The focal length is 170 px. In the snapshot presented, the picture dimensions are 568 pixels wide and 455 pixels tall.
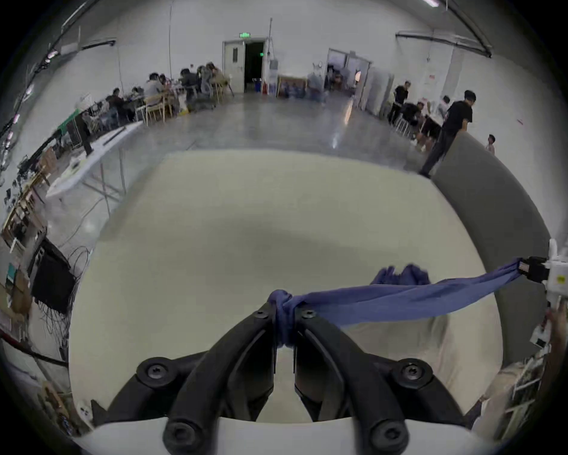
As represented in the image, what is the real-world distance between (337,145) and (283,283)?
2.430m

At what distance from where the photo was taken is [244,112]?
3005mm

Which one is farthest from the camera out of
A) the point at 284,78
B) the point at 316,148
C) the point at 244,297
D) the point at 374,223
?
the point at 284,78

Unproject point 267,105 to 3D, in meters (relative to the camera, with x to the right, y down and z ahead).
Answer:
(-0.402, -3.093, 3.619)

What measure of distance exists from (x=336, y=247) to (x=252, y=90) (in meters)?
7.224

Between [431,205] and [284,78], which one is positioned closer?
[431,205]

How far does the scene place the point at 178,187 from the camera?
2.103 feet

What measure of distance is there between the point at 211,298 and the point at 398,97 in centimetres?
642.1

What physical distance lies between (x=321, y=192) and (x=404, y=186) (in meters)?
0.593

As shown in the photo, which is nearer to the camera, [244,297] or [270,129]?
[244,297]

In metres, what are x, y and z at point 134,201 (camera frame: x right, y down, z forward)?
(-0.673, -0.119, 0.570)

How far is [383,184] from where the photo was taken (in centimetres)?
82.2

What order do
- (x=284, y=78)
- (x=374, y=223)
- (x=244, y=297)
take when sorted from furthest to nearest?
(x=284, y=78)
(x=374, y=223)
(x=244, y=297)

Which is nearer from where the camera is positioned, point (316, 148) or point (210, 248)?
point (210, 248)

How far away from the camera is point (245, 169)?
757 mm

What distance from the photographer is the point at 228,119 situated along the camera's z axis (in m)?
2.702

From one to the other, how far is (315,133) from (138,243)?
2.790 meters

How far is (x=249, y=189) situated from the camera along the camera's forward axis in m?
0.668

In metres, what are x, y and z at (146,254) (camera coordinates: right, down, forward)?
(-0.447, 0.087, 0.437)

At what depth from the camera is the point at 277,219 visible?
0.581 metres

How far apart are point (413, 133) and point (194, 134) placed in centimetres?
536.1

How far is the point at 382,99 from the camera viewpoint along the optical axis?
4.097 metres

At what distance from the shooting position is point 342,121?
3.408 metres
